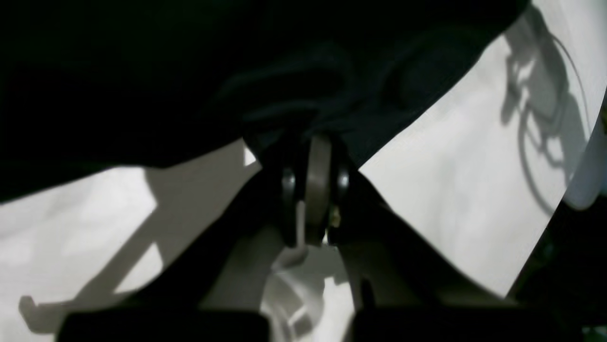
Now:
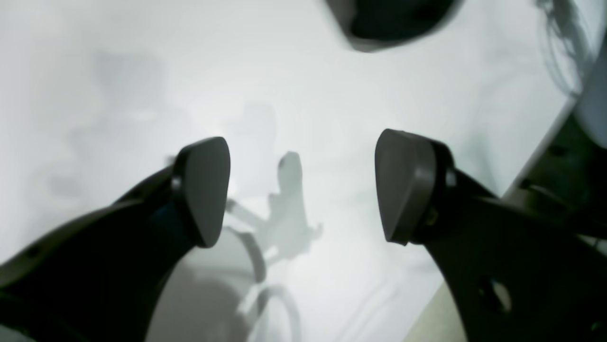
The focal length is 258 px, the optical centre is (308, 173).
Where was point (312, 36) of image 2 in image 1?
out of view
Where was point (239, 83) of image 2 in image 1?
out of view
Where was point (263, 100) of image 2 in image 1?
out of view
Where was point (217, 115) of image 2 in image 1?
out of view
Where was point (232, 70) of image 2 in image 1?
out of view
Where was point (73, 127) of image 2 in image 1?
out of view
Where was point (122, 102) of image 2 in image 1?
out of view
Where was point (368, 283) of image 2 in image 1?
out of view
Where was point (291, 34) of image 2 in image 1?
out of view
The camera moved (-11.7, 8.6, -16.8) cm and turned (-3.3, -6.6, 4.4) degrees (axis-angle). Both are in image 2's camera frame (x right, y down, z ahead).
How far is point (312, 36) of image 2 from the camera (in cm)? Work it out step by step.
Same point in image 1: out of view, so can't triangulate
Estimated depth ≈ 24.9 cm
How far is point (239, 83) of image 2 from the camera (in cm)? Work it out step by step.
Same point in image 1: out of view, so can't triangulate
Estimated depth ≈ 23.1 cm
